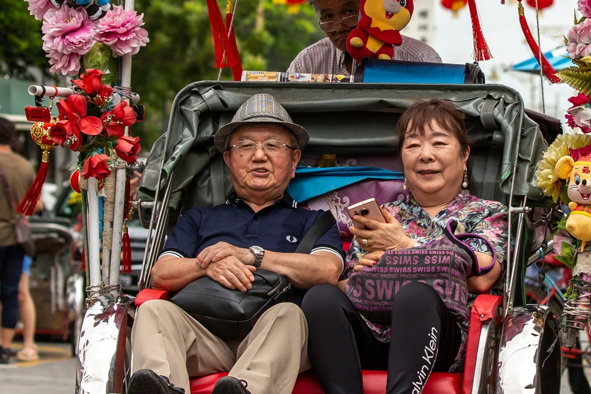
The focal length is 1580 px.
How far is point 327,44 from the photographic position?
798 centimetres

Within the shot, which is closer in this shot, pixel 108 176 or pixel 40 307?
pixel 108 176

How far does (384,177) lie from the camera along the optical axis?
6079 mm

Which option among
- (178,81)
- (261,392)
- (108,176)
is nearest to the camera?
(261,392)

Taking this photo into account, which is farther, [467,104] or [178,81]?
[178,81]

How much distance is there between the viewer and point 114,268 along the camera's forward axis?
19.7 ft

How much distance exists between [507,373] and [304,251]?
93cm

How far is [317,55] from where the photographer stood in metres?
7.97

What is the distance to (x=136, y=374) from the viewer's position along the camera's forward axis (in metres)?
4.86

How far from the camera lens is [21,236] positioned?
1407 centimetres

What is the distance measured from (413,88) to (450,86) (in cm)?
15

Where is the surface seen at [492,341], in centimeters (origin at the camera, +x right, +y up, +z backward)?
(64, -47, -510)

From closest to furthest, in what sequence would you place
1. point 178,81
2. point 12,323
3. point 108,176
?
1. point 108,176
2. point 12,323
3. point 178,81

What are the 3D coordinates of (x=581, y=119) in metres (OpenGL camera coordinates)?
(1.08, 0.29, -5.90)

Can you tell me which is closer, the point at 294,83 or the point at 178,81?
the point at 294,83

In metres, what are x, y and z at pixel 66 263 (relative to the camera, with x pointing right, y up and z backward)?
(-2.20, -0.64, -15.50)

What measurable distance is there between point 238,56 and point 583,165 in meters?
2.13

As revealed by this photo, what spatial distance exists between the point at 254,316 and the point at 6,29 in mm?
14250

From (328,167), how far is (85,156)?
0.95 metres

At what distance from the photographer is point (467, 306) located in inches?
208

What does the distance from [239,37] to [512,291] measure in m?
22.9

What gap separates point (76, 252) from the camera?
14.1 m

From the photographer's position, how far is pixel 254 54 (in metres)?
27.4
